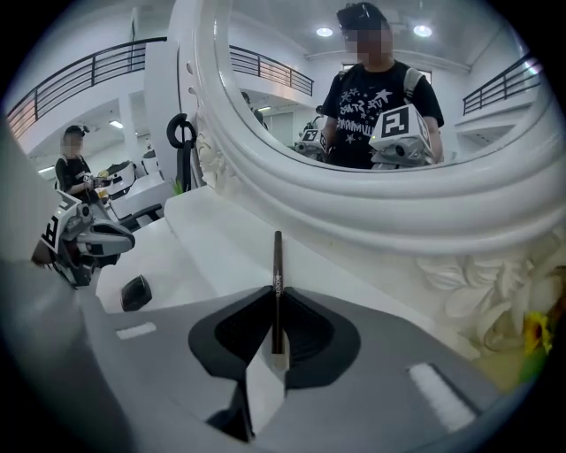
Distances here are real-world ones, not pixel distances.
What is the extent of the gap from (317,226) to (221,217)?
18.0 centimetres

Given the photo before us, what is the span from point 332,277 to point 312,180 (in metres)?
0.100

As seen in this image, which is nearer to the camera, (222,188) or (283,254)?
(283,254)

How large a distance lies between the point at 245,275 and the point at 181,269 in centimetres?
20.2

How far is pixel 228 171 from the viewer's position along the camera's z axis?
0.738 feet

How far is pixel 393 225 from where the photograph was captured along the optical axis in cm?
7.1

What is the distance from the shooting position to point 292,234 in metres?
0.175

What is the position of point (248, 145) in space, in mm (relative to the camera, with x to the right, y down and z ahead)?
(-40, -94, 146)

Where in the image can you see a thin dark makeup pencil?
[278, 284]

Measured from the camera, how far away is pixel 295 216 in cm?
13.4

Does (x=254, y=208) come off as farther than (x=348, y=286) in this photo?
Yes

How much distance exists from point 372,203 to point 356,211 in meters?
0.012

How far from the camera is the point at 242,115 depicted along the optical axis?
0.164 m

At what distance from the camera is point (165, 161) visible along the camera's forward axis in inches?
31.01

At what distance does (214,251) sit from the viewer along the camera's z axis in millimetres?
163

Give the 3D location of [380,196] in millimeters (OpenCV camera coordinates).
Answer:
(63, -17, 72)

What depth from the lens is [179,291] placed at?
0.642 feet
